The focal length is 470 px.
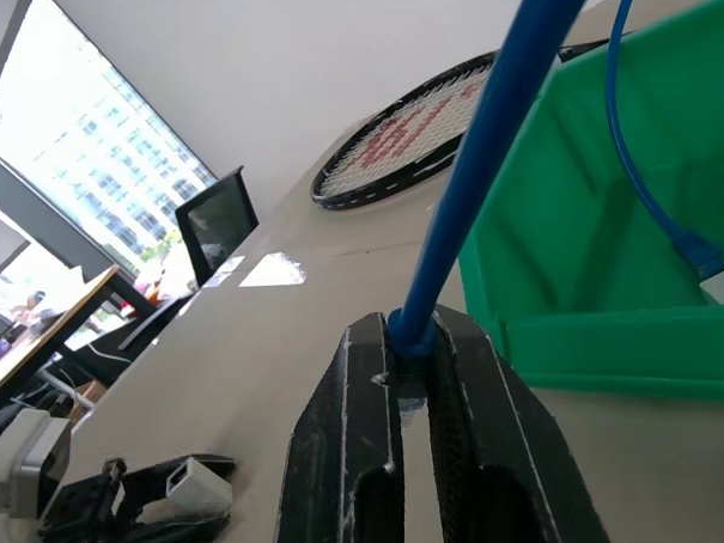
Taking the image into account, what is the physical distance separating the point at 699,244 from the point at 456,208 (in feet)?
0.59

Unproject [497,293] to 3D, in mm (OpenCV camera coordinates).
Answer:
(50, 8, 176)

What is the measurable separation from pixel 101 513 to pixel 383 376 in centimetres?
26.5

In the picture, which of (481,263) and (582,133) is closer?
(481,263)

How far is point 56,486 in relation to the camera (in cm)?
25.9

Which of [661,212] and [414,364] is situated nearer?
[414,364]

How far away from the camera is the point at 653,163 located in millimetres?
249

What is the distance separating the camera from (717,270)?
0.591 ft

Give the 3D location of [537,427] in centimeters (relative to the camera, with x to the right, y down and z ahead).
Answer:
(2.3, 2.1, 6.3)

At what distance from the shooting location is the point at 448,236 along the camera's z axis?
65 millimetres

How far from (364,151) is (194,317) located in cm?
31.4

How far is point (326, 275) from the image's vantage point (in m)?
0.43

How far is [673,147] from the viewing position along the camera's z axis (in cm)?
24.0

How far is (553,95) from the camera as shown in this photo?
0.770 ft

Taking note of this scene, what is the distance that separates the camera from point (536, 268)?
198mm

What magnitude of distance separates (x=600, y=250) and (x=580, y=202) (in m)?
0.03

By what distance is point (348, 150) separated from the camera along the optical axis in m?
0.70

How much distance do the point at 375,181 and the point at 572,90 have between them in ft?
0.85

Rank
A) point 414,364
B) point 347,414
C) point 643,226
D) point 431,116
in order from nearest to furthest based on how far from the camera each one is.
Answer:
point 347,414 → point 414,364 → point 643,226 → point 431,116

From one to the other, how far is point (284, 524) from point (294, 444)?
0.01 m

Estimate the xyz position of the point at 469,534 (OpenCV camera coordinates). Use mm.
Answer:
(14, 35, 62)

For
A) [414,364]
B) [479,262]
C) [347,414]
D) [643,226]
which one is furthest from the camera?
[643,226]

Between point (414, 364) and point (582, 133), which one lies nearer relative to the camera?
point (414, 364)
